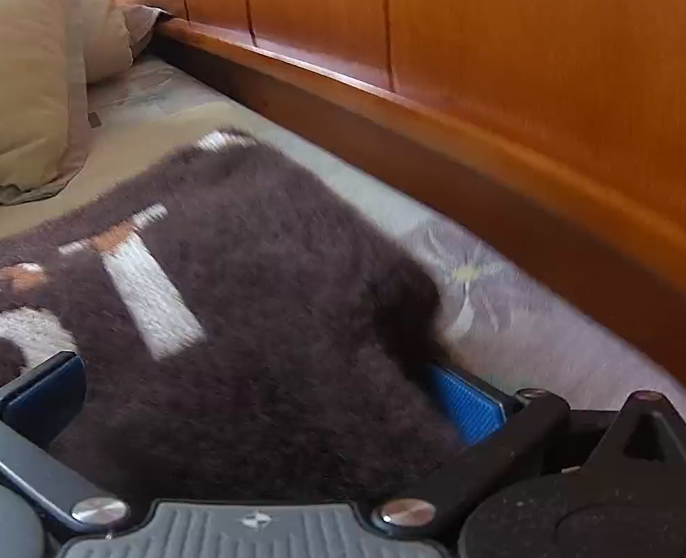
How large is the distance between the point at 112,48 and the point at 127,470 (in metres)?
0.770

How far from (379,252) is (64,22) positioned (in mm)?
616

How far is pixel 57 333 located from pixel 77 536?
130 millimetres

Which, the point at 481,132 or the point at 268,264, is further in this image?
the point at 481,132

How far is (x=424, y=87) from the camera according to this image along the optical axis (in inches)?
13.73

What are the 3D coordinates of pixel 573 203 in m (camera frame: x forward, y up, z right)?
(0.245, 0.035, 0.117)

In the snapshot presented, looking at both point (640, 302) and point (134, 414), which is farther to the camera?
point (640, 302)

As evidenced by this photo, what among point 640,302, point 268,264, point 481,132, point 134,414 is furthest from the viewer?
point 481,132

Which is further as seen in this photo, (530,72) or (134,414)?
(530,72)

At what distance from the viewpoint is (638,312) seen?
0.239 meters

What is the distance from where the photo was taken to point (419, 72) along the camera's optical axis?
1.148 ft

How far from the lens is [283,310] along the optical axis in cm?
16.1

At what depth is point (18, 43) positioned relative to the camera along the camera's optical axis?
18.03 inches

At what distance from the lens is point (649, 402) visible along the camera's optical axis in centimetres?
8.6

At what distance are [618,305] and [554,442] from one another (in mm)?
197

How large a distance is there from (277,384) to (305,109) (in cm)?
39.4

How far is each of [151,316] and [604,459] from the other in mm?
144

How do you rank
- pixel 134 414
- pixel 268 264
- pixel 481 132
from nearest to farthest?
pixel 134 414 → pixel 268 264 → pixel 481 132

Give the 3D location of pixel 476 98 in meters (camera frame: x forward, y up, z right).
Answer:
(0.310, 0.110, 0.086)

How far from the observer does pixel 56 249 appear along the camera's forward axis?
0.689 ft

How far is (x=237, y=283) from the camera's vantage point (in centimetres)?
17.3

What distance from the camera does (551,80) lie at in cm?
25.6

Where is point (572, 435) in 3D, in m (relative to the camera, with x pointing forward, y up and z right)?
(0.087, -0.028, 0.042)
